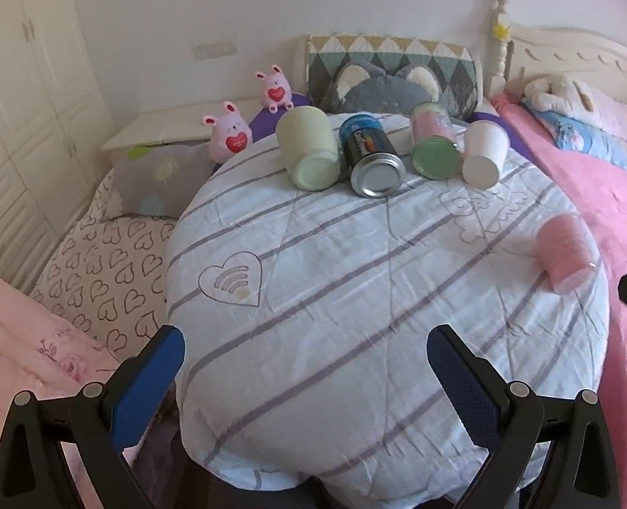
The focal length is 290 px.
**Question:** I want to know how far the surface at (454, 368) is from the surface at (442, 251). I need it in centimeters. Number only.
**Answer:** 21.0

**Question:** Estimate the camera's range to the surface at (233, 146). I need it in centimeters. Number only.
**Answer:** 64.8

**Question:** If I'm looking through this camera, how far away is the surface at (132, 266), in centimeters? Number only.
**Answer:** 87.9

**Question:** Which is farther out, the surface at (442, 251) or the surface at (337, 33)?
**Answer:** surface at (337, 33)

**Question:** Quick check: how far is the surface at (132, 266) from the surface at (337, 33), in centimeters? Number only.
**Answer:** 122.5

